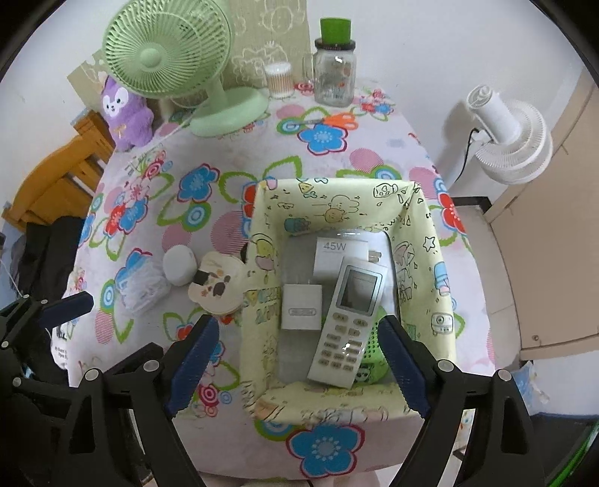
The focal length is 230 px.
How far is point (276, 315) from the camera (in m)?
0.211
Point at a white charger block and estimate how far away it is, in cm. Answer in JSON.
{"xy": [302, 300], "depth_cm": 22.1}
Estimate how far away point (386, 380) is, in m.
0.205
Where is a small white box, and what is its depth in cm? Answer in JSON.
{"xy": [331, 251], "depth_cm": 23.6}
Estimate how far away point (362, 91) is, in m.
0.406
